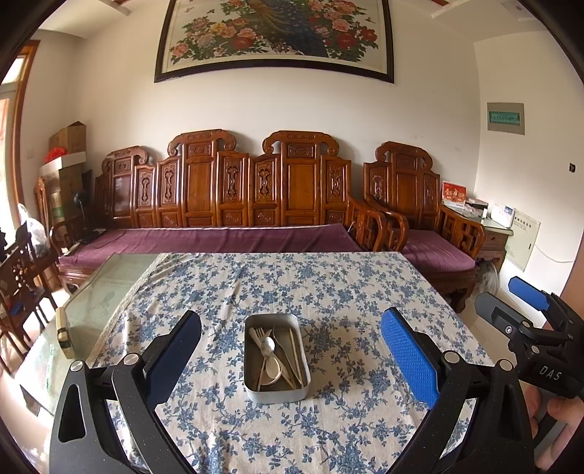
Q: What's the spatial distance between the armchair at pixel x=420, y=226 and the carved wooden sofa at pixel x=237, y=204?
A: Approximately 1.389 metres.
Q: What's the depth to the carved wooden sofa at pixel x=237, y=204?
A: Approximately 1.466 metres.
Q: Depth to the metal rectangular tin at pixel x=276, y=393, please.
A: It's about 0.330 metres away.
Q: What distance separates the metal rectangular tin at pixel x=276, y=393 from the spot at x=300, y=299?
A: Estimated: 0.336 metres.
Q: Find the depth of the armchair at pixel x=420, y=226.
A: The armchair at pixel x=420, y=226 sits about 1.563 metres away.
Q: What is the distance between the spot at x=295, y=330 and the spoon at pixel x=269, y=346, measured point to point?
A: Around 0.096 metres.
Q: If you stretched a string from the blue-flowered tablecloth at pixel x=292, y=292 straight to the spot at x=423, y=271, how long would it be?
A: Best guess: 0.786 metres.
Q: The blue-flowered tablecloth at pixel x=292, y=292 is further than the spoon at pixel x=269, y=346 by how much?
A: Around 0.240 metres, I think.
